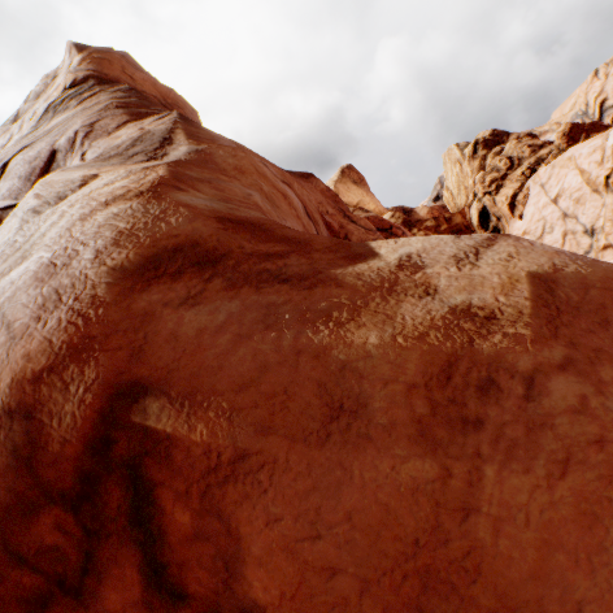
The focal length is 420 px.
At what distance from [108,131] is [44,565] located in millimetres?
9017

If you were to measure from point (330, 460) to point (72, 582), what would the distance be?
2110mm

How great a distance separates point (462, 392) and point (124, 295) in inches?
104

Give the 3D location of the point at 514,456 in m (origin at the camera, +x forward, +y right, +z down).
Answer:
(2.41, 1.20, 0.87)

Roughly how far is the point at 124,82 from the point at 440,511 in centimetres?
1662

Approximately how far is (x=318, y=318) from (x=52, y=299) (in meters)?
2.30

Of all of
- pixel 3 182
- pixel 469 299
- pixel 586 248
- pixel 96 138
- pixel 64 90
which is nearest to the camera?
pixel 469 299

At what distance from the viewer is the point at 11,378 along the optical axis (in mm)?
3248

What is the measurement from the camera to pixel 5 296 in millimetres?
3719

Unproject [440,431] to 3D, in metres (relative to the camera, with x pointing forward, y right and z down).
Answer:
(2.51, 0.81, 0.76)

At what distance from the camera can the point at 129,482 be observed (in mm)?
2772

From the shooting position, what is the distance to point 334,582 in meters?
2.45

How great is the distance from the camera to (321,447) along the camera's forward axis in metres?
2.53

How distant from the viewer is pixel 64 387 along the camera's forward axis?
3014mm

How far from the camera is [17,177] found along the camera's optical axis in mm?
10294

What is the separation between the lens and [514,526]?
7.59ft

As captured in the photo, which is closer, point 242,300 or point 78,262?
point 242,300

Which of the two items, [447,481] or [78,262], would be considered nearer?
[447,481]

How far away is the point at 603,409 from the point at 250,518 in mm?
2260

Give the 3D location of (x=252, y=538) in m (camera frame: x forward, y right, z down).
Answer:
(2.55, -0.34, 1.45)

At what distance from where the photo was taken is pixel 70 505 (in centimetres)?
288

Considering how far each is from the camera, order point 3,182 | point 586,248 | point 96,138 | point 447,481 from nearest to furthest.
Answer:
point 447,481 < point 96,138 < point 3,182 < point 586,248

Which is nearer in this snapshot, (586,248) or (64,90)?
(64,90)
